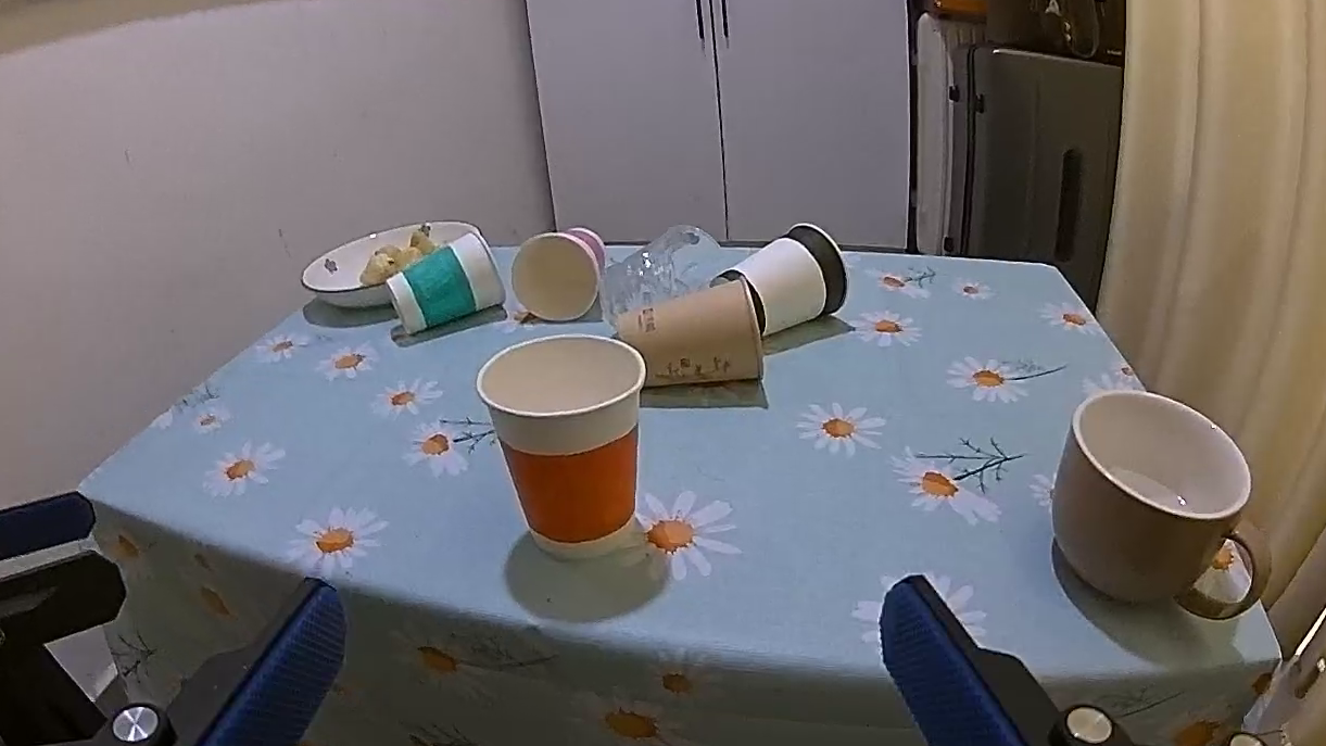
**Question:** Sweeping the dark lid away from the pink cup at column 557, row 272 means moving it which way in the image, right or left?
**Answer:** right

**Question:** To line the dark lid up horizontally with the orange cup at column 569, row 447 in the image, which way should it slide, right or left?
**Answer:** left

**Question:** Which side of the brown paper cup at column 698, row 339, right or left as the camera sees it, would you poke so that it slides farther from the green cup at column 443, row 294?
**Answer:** left

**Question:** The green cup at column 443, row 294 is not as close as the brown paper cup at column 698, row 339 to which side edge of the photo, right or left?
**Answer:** right

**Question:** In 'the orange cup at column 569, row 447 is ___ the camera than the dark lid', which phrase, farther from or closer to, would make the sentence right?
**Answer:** closer to

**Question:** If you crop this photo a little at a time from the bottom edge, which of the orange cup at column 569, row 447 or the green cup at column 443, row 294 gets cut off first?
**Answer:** the orange cup

